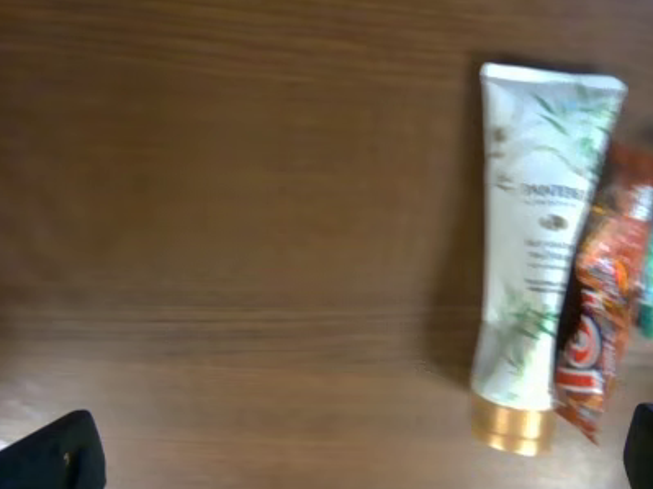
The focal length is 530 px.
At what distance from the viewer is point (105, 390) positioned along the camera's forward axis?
1.141 feet

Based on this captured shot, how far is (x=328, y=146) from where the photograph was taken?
31.1 cm

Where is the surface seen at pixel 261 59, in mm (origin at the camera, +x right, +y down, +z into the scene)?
(-36, -104, 303)

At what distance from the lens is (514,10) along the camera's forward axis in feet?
0.95

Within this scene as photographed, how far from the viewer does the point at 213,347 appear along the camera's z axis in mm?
339

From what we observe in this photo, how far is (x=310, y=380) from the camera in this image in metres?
0.34

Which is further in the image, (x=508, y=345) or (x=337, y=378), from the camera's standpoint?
(x=337, y=378)

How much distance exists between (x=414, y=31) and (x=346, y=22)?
3.9 cm

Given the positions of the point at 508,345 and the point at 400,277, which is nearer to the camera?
the point at 508,345

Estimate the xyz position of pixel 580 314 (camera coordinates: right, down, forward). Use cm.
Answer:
(14.6, 4.1, 29.4)

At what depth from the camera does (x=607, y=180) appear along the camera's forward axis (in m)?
0.29

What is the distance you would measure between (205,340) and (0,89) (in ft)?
0.60

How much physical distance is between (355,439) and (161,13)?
0.926 feet

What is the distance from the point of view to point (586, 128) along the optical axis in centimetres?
27.8

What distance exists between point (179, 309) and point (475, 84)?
0.22 meters

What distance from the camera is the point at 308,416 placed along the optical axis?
0.35 m

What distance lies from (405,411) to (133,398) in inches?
6.88

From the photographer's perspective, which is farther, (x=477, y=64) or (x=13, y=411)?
(x=13, y=411)

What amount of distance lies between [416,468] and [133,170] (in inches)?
10.29

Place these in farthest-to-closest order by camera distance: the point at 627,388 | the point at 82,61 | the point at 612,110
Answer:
the point at 627,388 > the point at 82,61 > the point at 612,110

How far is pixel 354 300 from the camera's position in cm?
32.9

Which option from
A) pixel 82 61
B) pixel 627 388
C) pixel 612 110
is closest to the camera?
pixel 612 110

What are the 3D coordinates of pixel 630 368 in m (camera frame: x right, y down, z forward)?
(0.200, 0.082, 0.331)
